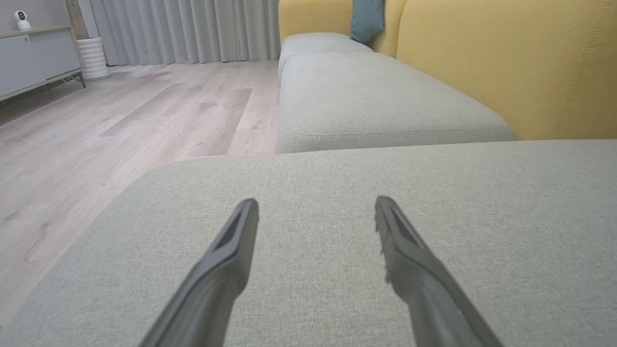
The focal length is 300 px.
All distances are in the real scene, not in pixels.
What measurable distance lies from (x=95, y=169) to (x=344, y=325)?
1.403 m

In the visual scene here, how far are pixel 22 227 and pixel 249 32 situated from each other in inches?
124.77

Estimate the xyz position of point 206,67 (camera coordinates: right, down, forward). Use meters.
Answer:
(-1.124, -1.173, 3.331)

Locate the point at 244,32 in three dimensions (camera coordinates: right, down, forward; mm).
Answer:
(-746, -1639, 3517)

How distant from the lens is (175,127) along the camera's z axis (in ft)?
5.506

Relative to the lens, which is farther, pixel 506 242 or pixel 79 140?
pixel 79 140

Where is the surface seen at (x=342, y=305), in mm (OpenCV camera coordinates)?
(27, 105, 233)

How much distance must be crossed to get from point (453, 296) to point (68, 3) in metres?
3.717

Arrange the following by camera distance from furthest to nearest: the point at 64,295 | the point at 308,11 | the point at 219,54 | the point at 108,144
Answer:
1. the point at 219,54
2. the point at 308,11
3. the point at 108,144
4. the point at 64,295

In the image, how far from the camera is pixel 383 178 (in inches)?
15.53

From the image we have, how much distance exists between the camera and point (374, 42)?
6.182 ft

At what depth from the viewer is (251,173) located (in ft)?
1.434

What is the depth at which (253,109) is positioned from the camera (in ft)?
6.340

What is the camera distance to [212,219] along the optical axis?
340 mm

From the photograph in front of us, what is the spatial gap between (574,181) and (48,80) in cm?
297.5

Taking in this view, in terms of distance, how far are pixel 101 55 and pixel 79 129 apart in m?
1.631

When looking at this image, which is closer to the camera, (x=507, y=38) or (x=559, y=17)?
(x=559, y=17)

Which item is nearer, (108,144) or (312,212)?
(312,212)

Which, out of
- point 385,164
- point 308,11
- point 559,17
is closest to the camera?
point 385,164

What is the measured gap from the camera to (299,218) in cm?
32.9

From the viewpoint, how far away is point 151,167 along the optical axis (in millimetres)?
1269

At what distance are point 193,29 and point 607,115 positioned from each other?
376.6 centimetres

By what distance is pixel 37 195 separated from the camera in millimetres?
1099
